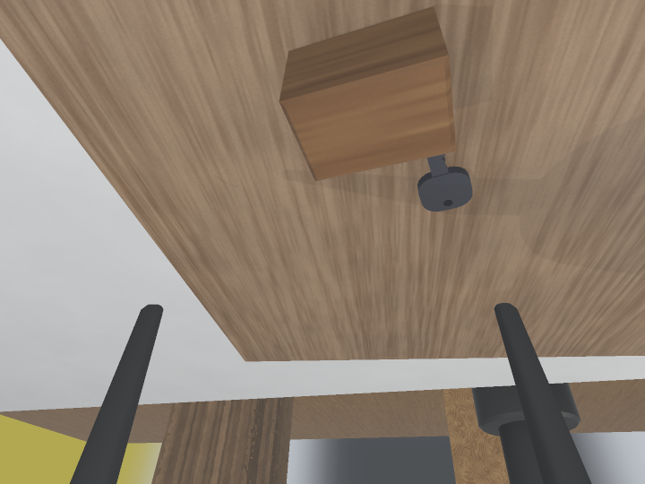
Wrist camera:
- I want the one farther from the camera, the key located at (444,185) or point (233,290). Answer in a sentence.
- In this photo, of the key located at (444,185) and point (233,290), the more distant one is point (233,290).
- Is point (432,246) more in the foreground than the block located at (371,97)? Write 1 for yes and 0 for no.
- 0
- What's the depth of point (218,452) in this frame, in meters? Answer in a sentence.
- From the lens, point (218,452) is about 1.779 meters away.
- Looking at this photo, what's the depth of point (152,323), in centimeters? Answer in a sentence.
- The z-distance from the camera to point (152,323) is 11.6 centimeters.
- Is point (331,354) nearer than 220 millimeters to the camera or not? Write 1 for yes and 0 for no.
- 0
